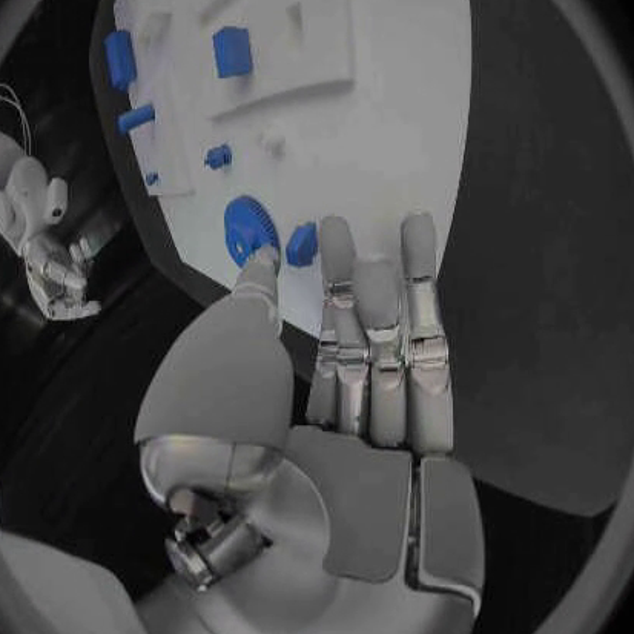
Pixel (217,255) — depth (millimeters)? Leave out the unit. 229
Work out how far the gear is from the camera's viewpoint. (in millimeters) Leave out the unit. 146
